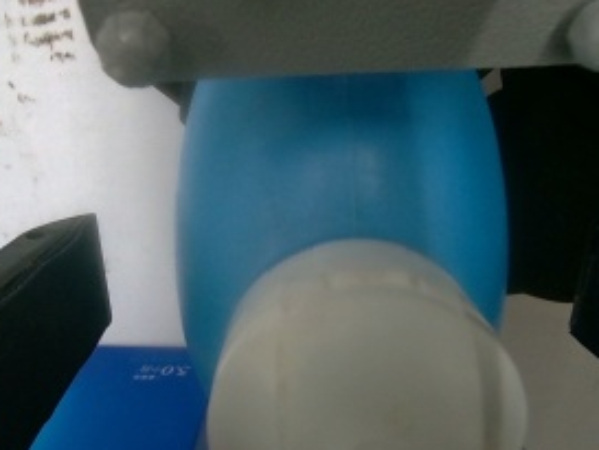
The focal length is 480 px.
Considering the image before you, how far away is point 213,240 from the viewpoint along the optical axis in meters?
0.11

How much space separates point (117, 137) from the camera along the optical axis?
29.1cm

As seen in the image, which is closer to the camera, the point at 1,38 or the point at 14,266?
the point at 14,266

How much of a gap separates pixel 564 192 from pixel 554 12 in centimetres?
37.9

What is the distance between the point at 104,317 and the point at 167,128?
214 millimetres

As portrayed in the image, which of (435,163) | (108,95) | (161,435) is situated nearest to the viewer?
(435,163)

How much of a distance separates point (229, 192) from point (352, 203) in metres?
0.03

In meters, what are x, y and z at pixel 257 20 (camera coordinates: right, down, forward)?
(-0.006, -0.028, 0.065)

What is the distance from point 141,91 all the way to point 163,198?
67mm

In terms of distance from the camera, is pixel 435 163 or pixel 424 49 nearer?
pixel 424 49

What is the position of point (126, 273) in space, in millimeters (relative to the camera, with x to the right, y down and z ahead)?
(-117, 32, 319)

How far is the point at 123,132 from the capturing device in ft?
0.95

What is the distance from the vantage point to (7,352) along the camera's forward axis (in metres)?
0.07

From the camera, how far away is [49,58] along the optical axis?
10.92 inches

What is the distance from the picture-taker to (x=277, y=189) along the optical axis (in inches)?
3.96

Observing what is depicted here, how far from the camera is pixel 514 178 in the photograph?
1.351 ft

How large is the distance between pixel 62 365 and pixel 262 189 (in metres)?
0.05

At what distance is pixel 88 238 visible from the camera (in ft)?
0.28

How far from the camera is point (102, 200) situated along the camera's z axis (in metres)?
0.30

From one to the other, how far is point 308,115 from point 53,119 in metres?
0.25

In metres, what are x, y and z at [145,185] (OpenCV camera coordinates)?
(-0.097, -0.025, 0.300)

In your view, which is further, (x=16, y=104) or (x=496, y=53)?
(x=16, y=104)

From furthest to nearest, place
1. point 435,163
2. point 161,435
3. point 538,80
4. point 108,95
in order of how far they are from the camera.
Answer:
point 538,80 → point 108,95 → point 161,435 → point 435,163
